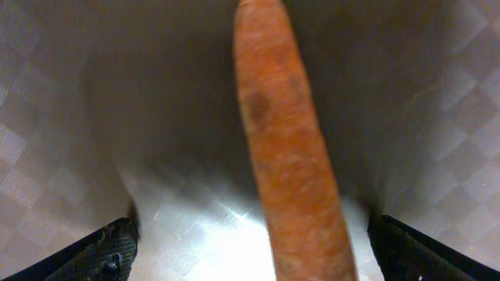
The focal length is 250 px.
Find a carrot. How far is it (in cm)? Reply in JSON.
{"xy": [289, 155], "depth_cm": 6.6}
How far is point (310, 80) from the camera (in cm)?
8.1
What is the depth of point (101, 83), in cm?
8.0
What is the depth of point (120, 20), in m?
0.075
